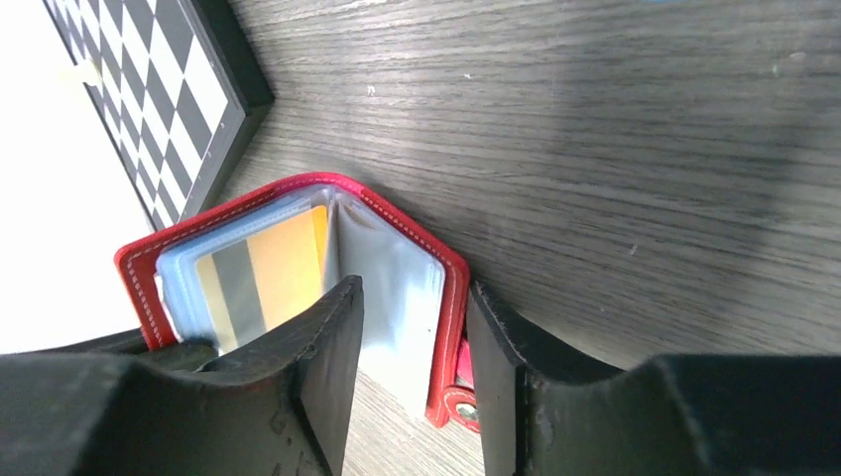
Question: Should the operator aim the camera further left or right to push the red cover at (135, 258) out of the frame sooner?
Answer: right

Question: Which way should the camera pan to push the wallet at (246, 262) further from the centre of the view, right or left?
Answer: right

